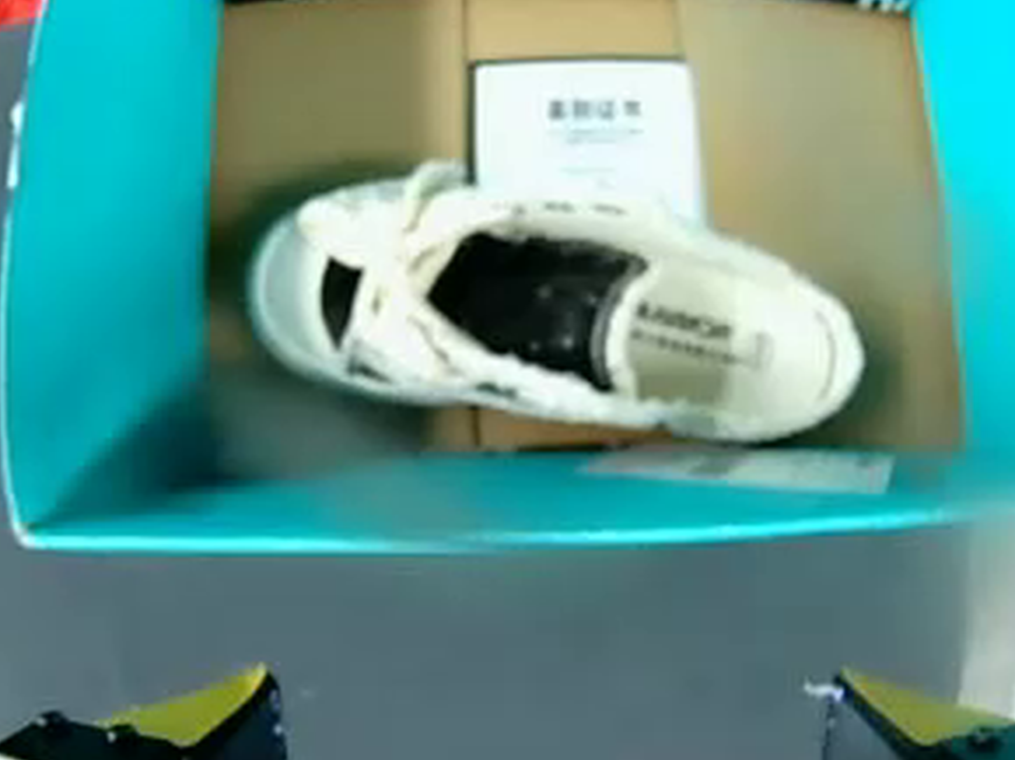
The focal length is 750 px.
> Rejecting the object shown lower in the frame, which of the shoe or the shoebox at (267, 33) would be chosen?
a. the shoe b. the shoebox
b
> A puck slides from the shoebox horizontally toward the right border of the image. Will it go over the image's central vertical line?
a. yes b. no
a
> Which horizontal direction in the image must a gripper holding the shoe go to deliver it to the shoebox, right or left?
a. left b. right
a
